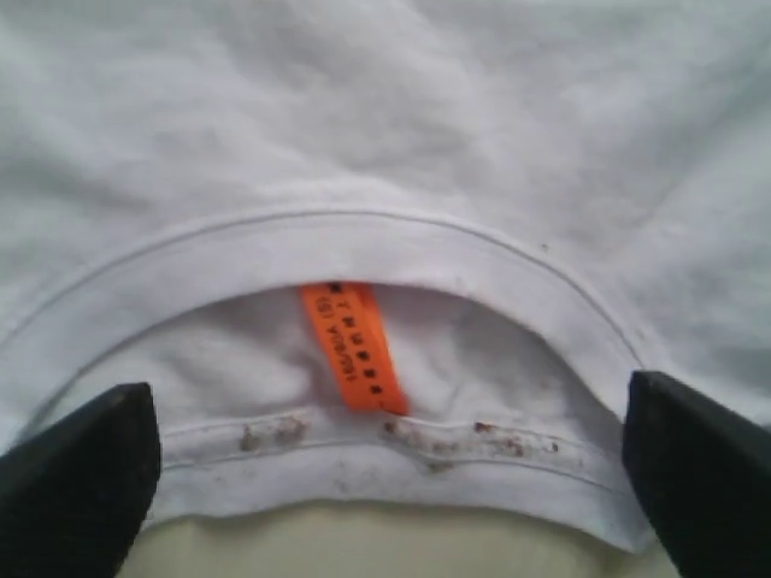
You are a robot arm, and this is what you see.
Report the horizontal and vertical correction that brings the gripper in line with the white T-shirt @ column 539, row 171. -> 41 mm to the right, 38 mm up.
distance from camera to the orange tag? -> ~151 mm.
how far away is the white T-shirt from the camera in this shot -> ~161 mm.
Is the orange tag to the gripper's left or to its right? -> Left.
Compute the up-down displacement of the orange tag from the gripper's pointing axis in the tool frame. -> 7 mm up.
